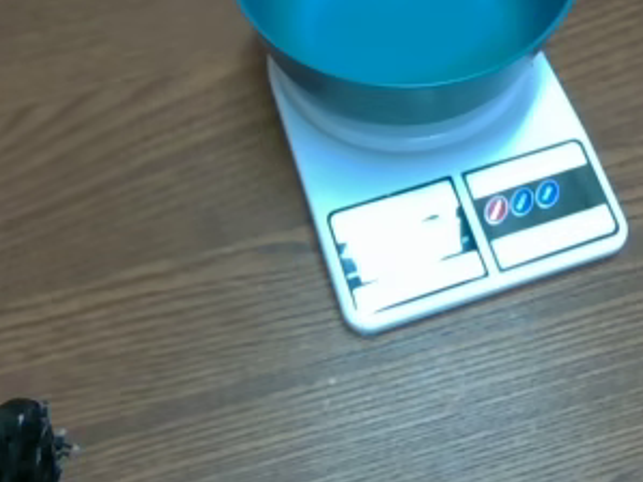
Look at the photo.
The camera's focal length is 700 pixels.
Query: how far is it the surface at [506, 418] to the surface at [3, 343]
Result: I'd say 9.8 in.
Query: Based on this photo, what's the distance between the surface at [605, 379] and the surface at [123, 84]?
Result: Roughly 12.4 in in a straight line.
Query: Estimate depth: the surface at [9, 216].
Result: About 15.5 in from the camera.
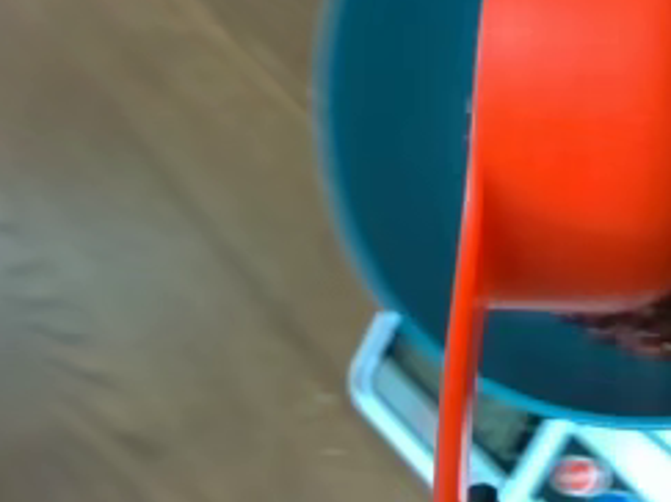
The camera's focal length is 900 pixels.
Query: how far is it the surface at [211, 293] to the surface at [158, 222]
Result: I'd say 2.1 in.
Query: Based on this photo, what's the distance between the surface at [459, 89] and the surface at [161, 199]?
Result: Roughly 8.8 in in a straight line.
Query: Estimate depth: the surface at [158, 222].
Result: About 16.8 in from the camera.
